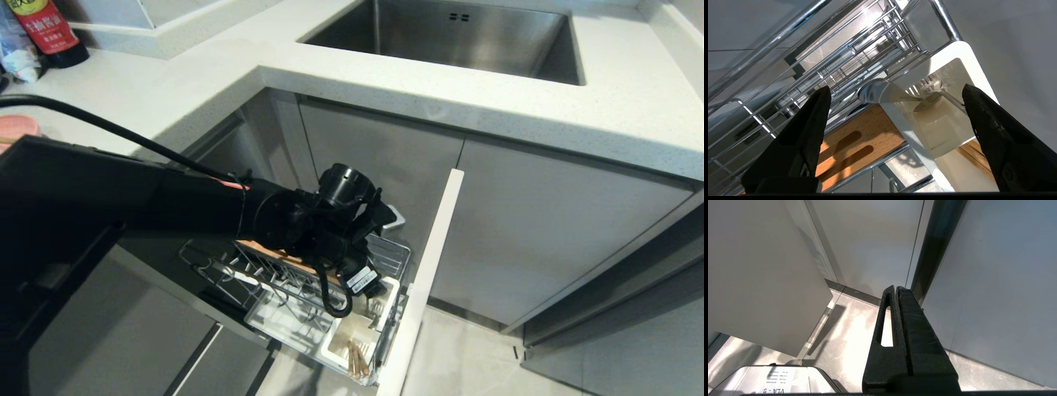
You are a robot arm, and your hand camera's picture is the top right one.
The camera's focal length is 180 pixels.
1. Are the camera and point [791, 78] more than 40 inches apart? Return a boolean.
False
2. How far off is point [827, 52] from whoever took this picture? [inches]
Point [827, 52] sits about 27.3 inches away.
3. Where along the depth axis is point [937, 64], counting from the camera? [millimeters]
Maybe 130 millimeters.
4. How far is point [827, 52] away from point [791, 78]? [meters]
0.176 meters
